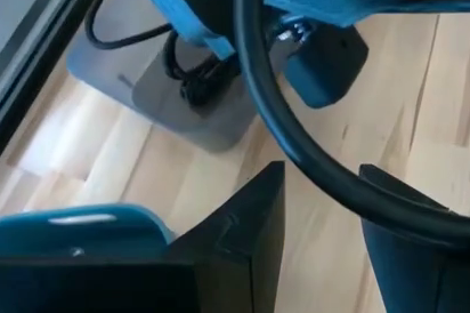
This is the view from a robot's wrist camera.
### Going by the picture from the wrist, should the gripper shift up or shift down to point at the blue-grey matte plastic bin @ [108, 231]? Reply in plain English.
Down.

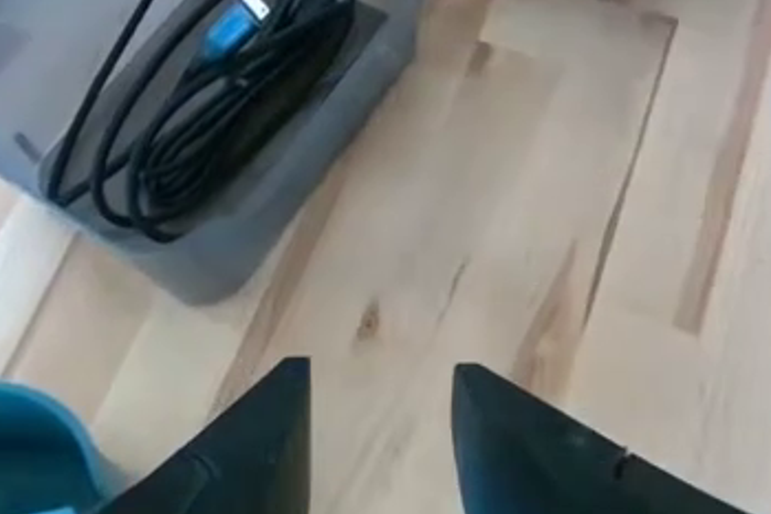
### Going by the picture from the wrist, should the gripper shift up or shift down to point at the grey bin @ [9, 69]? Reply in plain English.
Up.

